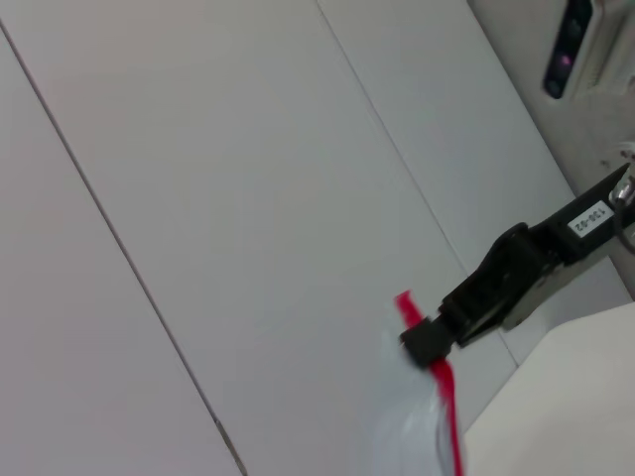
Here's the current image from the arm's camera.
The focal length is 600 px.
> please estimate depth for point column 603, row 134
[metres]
0.707 metres
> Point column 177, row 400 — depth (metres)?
0.412 metres
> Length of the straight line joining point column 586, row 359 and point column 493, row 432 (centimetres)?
12.3 centimetres
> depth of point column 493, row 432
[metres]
0.546 metres
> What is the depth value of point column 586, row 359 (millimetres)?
585 millimetres
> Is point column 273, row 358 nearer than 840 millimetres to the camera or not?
yes
